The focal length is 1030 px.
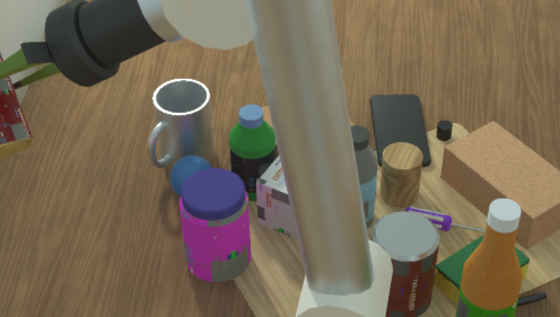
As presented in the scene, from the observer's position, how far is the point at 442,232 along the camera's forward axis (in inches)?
50.35

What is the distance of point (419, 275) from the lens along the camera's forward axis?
112.7 cm

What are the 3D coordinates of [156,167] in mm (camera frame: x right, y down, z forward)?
(-160, 12, 1332)

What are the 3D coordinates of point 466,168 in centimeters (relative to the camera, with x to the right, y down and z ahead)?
(23.4, 1.3, 129.0)

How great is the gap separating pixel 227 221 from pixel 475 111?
1.524 feet

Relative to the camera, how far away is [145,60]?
1.544 meters

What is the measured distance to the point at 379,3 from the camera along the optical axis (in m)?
1.642

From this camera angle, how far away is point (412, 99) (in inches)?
57.22

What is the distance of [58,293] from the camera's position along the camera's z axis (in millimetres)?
1218

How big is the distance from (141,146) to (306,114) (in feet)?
1.931

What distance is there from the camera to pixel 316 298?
3.317 ft

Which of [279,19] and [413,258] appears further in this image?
[413,258]

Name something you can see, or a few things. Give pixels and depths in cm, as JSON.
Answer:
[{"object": "phone", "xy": [399, 123], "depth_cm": 141.7}, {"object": "mug", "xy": [181, 126], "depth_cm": 130.8}, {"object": "cylinder", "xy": [401, 174], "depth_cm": 127.1}, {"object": "can", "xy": [409, 262], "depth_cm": 110.7}]

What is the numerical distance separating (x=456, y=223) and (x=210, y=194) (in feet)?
1.045

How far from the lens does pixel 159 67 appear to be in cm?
153.2

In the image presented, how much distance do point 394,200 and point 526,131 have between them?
0.791 ft
